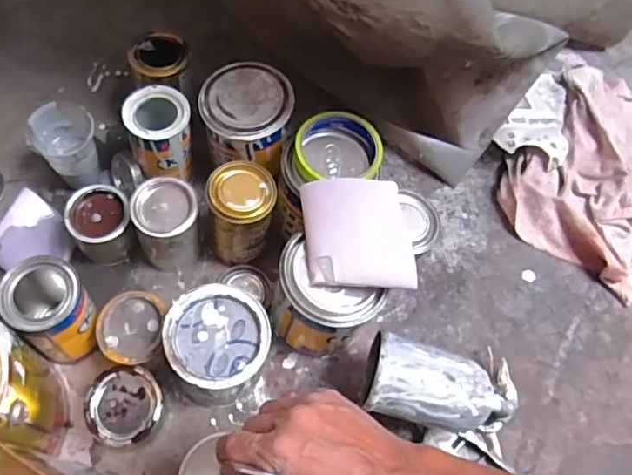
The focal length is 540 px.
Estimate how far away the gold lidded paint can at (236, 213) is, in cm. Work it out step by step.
Edges: (238, 160), (238, 265)
Actual size ≈ 11.7 cm
Apparent size = 265 − 160 = 105 px
Depth = focal length × actual size ÷ apparent size = 540 × 11.7 ÷ 105 = 60.2 cm
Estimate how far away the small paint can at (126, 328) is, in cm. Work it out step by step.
Edges: (131, 290), (131, 365)
Actual size ≈ 8.0 cm
Apparent size = 365 − 290 = 75 px
Depth = focal length × actual size ÷ apparent size = 540 × 8.0 ÷ 75 = 57.6 cm
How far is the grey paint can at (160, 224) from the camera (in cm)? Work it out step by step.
Edges: (164, 176), (164, 270)
Actual size ≈ 10.8 cm
Apparent size = 270 − 176 = 94 px
Depth = focal length × actual size ÷ apparent size = 540 × 10.8 ÷ 94 = 62.0 cm
